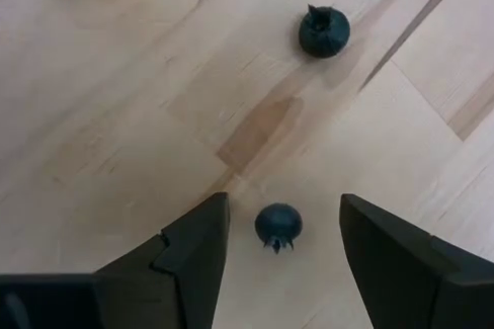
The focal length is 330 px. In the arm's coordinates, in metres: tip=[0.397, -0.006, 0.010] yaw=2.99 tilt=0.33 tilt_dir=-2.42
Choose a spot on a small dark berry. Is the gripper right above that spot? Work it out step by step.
Small dark berry: at (279, 224)
Spot straight below the gripper: (285, 207)
Error right in the picture ≈ -0.003 m
Error up in the picture ≈ -0.005 m
Picture right, in the arm's axes = (cos(yaw), sin(yaw)) = (cos(2.99), sin(2.99)) = (-0.989, 0.151)
Picture up, in the arm's axes = (-sin(yaw), cos(yaw)) = (-0.151, -0.989)
Move = error right * picture right + error up * picture up = -0.003 * (-0.989, 0.151) + (-0.005) * (-0.151, -0.989) = (0.004, 0.004) m
New position = tip + move = (0.397, -0.006) + (0.004, 0.004) = (0.401, -0.002) m
Length of the move = sqrt(0.004^2 + 0.004^2) = 0.006 m
Lined up (within 0.02 m)? 0.006 < 0.02, so yes
